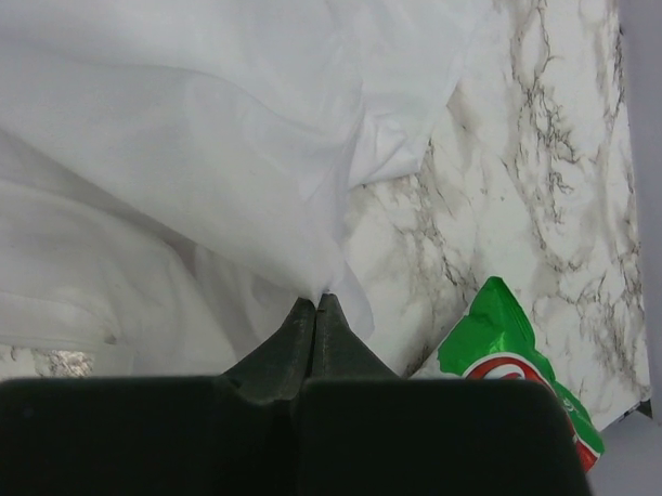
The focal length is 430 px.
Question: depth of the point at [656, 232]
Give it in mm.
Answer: 425 mm

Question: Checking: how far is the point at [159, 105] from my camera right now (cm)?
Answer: 16.9 cm

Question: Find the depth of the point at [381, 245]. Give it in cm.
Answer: 32.0 cm

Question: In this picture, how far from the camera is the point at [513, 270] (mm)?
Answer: 377 mm

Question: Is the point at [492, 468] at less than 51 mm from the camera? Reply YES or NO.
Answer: YES

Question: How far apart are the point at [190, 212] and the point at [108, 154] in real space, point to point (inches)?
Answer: 1.6 in

